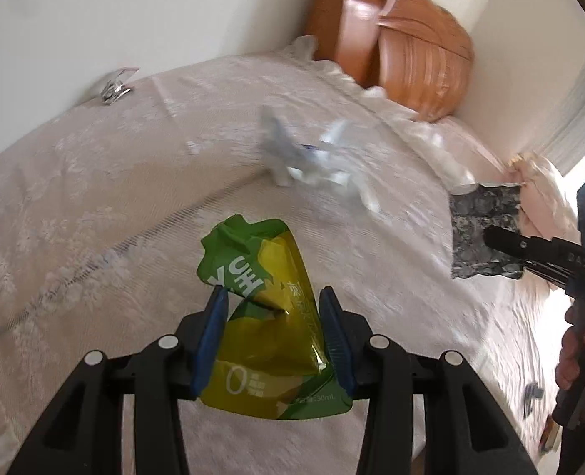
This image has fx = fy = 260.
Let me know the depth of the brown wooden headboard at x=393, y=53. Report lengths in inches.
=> 18.6
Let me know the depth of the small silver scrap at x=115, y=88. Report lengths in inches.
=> 9.6
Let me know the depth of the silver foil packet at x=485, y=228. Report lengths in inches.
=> 6.8
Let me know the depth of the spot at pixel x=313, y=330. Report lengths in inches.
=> 4.2
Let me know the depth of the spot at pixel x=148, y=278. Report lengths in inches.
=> 6.5
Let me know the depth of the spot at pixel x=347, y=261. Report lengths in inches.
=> 8.5
